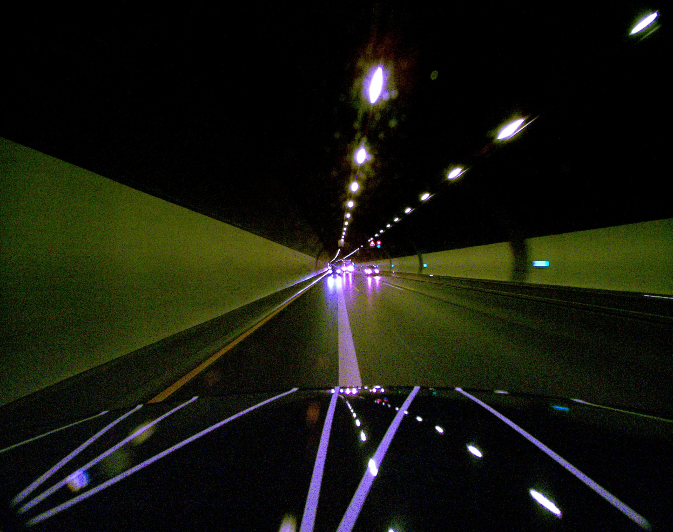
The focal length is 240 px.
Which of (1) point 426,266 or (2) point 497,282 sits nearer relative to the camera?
(2) point 497,282

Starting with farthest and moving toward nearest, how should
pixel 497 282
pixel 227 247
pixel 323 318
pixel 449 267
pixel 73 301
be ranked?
pixel 449 267 > pixel 497 282 > pixel 227 247 > pixel 323 318 > pixel 73 301

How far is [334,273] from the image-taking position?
40685 mm

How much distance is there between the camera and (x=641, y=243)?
391 inches

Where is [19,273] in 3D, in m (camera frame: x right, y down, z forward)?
(-3.96, 0.06, 2.94)

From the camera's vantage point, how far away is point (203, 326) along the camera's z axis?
6301 millimetres

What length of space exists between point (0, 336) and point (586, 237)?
62.8ft

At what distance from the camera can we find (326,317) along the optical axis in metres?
7.69

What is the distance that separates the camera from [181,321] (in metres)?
5.60

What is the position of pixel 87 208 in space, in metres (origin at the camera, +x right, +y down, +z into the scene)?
(-3.89, -0.93, 3.67)

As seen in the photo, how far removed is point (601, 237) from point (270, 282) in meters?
16.7

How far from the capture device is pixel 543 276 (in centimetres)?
1476

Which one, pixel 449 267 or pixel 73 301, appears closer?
pixel 73 301

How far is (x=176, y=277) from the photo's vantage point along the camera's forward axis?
578 centimetres

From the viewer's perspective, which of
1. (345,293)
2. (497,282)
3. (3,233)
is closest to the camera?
(3,233)

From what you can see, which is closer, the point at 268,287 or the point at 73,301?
the point at 73,301

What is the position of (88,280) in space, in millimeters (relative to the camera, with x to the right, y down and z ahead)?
(-3951, 192, 3748)

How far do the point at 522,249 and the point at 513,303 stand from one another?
9067mm

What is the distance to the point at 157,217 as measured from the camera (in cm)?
505

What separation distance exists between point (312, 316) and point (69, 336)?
5.62m

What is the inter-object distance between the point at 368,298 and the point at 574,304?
24.6 feet

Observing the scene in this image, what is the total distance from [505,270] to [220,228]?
19.8m

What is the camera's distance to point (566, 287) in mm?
13123
